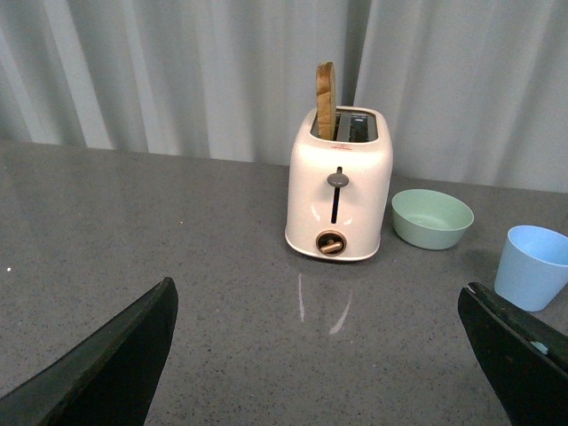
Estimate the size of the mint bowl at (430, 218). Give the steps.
Actual size: about 11.6 cm
Edges: (392, 219), (474, 219)
Size in the image = 474 - 392 = 82 px
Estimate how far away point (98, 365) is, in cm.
6.6
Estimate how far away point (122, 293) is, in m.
0.432
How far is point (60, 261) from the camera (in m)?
0.483
